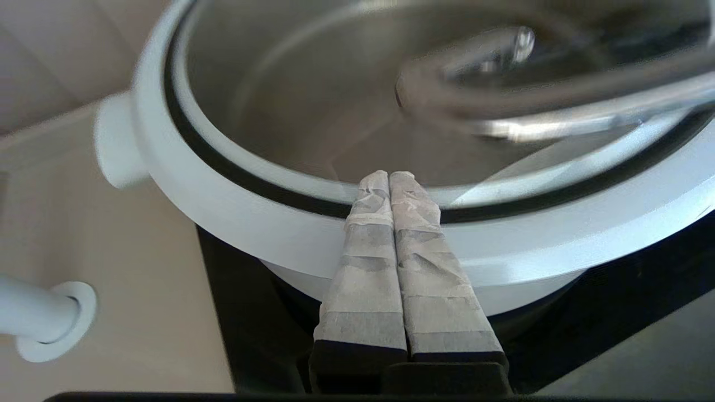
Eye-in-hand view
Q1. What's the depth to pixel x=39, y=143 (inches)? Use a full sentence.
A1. Looking through the camera, pixel x=39, y=143 is about 13.7 in away.

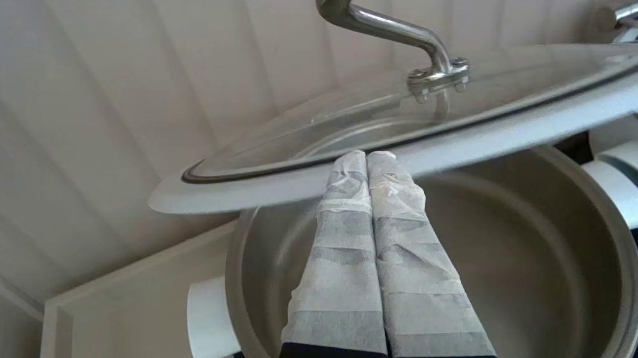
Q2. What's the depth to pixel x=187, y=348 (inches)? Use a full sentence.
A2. Looking through the camera, pixel x=187, y=348 is about 17.0 in away.

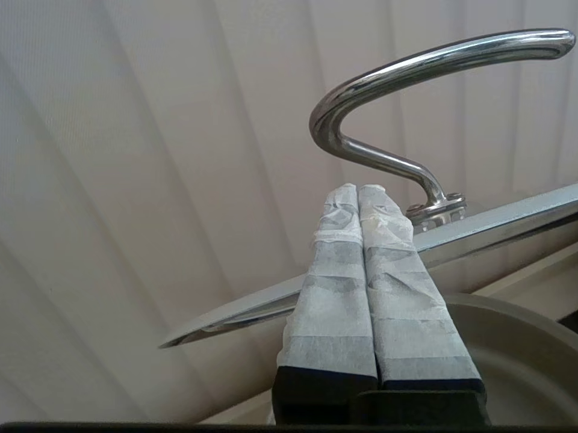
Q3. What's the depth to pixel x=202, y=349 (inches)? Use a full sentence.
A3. Looking through the camera, pixel x=202, y=349 is about 17.9 in away.

